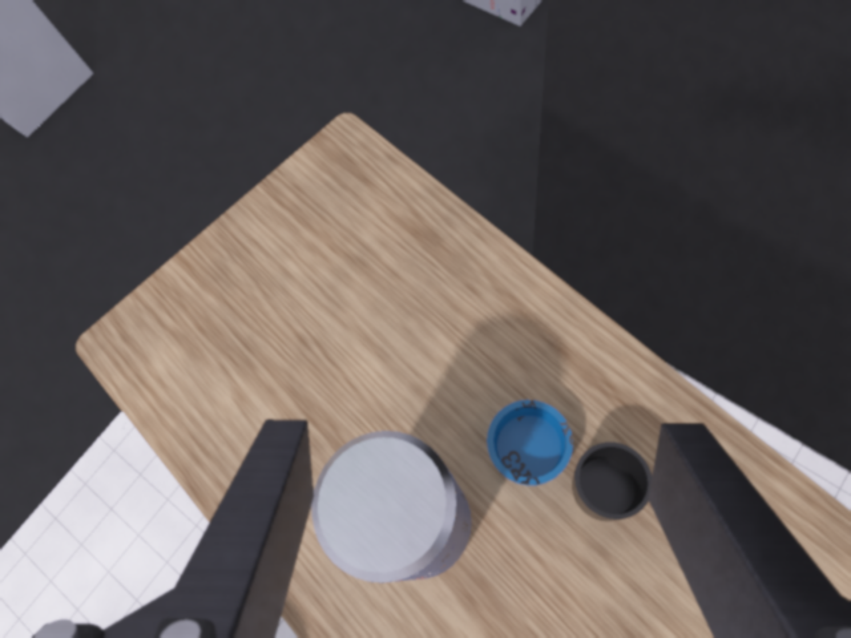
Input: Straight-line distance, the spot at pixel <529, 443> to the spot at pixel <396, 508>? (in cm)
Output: 14 centimeters.
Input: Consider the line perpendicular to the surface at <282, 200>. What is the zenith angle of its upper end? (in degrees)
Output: 0 deg.
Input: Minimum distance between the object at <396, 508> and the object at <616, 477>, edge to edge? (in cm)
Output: 6 centimeters.
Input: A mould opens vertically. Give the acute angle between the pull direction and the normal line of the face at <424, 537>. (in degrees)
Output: 0 deg.
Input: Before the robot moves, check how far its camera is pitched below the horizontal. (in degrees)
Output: 67 deg.
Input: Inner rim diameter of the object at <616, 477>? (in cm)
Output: 4 centimeters.
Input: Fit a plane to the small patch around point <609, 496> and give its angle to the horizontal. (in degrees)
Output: 0 deg.
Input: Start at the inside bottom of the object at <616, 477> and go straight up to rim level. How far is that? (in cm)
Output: 3 centimeters.
